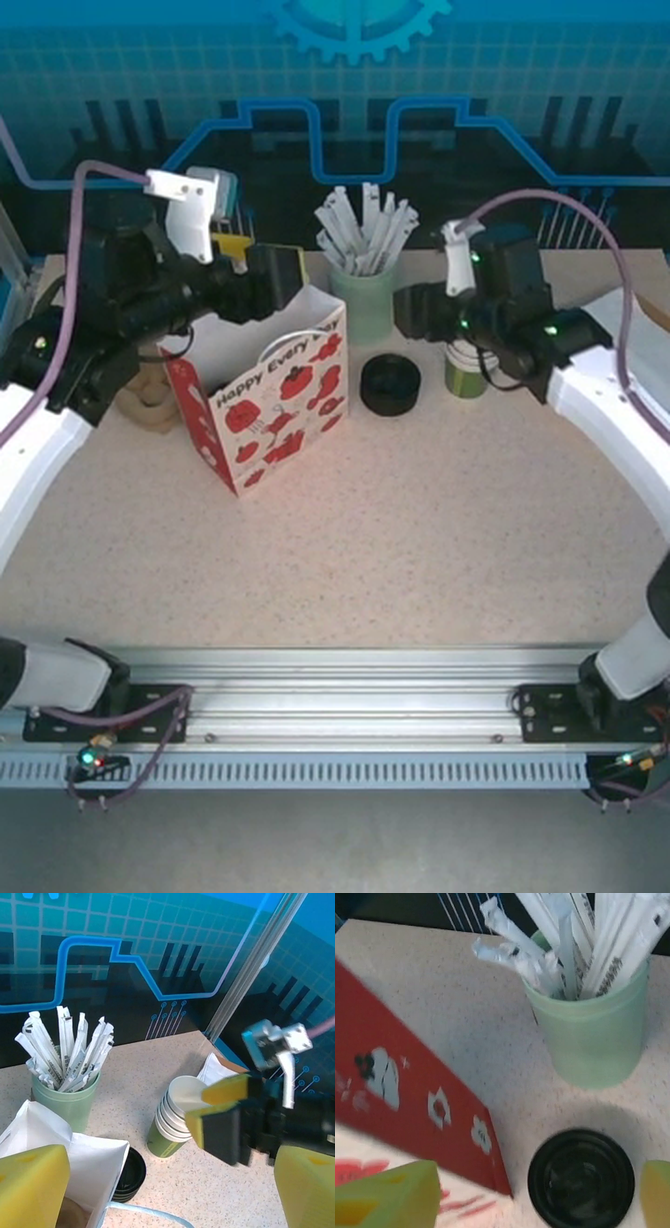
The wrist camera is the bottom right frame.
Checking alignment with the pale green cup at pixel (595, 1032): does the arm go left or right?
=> Right.
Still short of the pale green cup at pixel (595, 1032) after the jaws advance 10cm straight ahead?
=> Yes.
